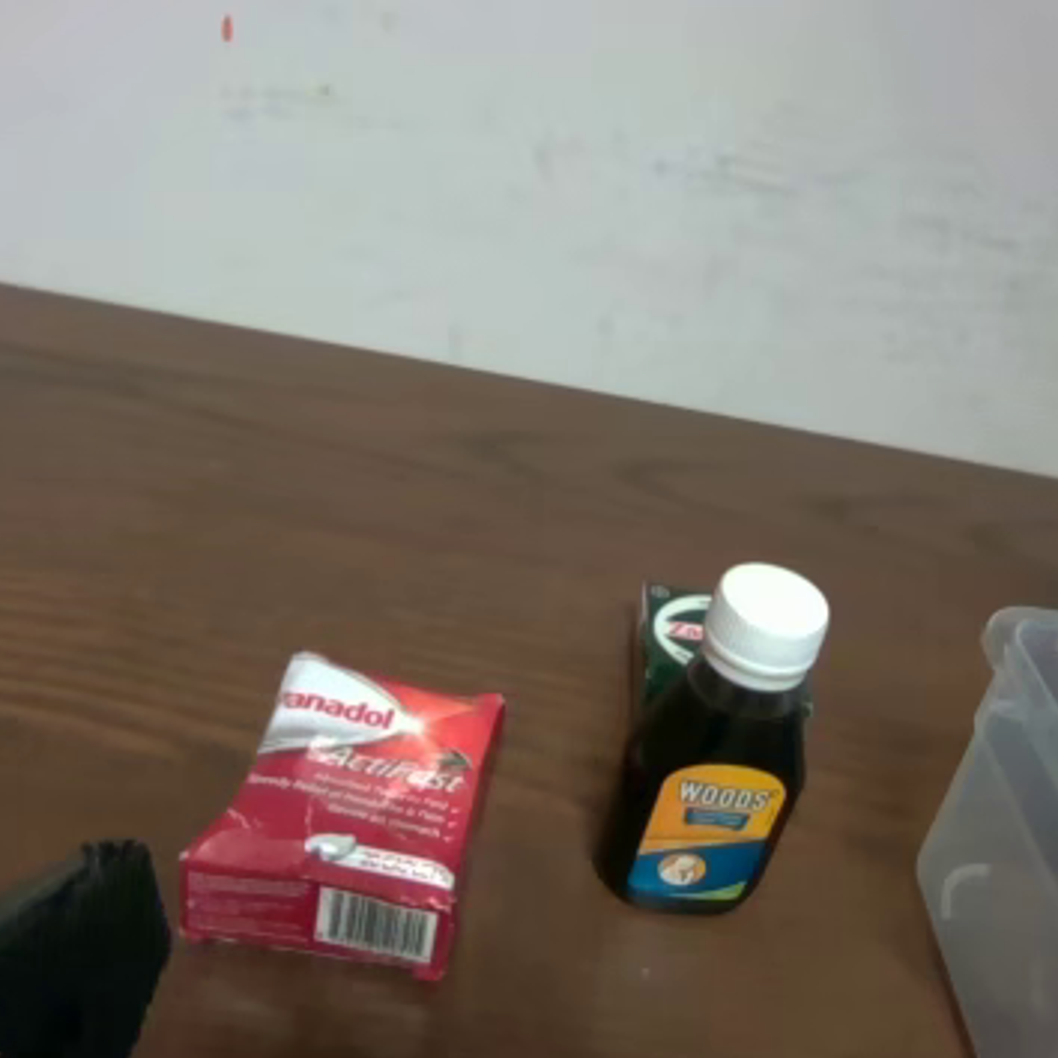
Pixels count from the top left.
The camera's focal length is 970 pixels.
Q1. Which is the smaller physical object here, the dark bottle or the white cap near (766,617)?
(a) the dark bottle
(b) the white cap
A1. b

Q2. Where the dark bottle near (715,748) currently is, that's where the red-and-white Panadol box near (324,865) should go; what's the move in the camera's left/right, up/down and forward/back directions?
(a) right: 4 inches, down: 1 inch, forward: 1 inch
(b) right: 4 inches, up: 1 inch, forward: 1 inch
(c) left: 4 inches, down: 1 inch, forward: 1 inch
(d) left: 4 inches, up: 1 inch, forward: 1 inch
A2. b

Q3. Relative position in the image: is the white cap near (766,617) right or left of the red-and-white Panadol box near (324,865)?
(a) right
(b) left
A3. a

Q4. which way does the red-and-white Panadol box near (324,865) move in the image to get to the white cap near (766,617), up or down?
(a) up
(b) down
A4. a

